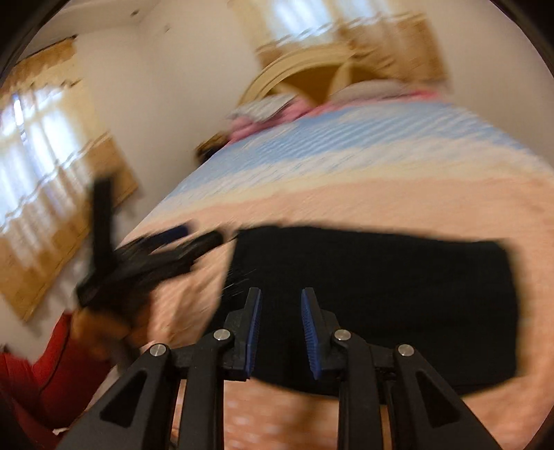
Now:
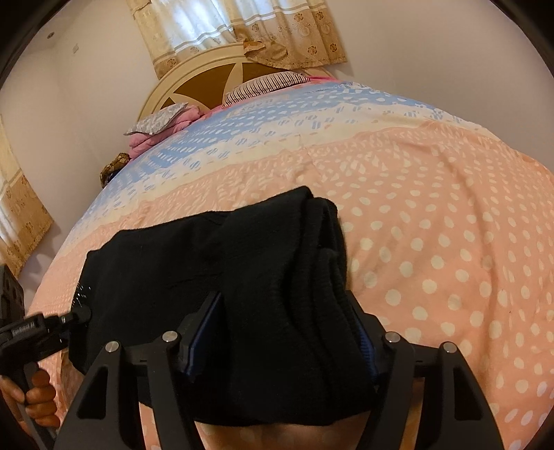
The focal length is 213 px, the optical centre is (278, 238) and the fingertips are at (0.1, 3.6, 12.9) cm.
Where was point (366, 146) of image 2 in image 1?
[497, 195]
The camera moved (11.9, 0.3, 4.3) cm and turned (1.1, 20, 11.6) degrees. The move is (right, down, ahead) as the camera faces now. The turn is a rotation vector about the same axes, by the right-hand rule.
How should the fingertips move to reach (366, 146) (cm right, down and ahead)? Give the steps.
In image 1: (497, 195)
Lens distortion: too large to triangulate
Depth by eye ≈ 25.0 cm
Right of the camera ≈ 11.9 cm
Down from the camera ≈ -12.4 cm
From the fingertips = (right, down, depth) - fingertips = (11.9, -12.4, 25.0) - (0.1, 3.6, 12.9) = (11.8, -16.0, 12.1) cm
Is that point where the fingertips would close? no
